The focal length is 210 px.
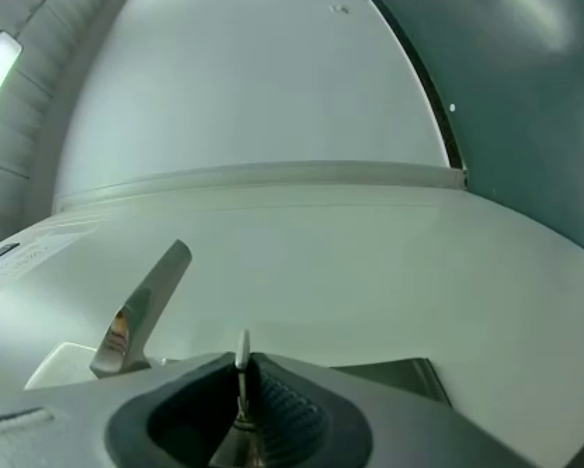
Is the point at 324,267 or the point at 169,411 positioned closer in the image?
the point at 169,411

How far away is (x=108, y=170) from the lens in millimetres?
804

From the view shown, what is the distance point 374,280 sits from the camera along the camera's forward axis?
26.05 inches

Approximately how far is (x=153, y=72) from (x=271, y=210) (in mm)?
1134

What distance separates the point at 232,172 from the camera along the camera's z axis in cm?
87.0

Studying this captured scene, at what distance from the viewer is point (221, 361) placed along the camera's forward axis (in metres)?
0.084

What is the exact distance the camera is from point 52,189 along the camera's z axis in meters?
0.744

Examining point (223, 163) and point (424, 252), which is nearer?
point (424, 252)

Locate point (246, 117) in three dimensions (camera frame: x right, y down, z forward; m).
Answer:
(-0.193, -0.547, 0.906)

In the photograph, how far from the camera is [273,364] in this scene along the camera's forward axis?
89 millimetres

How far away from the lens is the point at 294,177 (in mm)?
896

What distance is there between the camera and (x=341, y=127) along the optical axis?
0.947 metres

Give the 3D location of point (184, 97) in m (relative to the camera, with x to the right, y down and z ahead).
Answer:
(-0.513, -0.715, 0.890)

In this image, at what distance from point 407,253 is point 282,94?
0.876 metres

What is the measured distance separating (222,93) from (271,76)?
263 millimetres

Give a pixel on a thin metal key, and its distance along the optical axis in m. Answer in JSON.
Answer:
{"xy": [242, 375], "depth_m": 0.089}

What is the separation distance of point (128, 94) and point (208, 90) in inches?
20.02

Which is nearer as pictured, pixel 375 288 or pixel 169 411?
pixel 169 411
